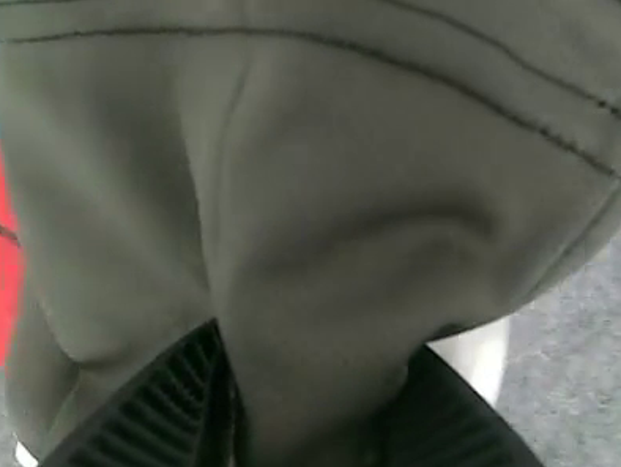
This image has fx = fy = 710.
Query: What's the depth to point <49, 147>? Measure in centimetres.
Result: 13.3
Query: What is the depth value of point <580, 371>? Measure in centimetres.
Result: 24.0
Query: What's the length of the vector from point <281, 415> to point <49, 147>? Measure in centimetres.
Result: 6.5
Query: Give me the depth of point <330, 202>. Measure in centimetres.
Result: 10.4
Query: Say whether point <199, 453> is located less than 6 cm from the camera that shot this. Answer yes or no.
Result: no
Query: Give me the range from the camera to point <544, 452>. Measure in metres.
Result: 0.244
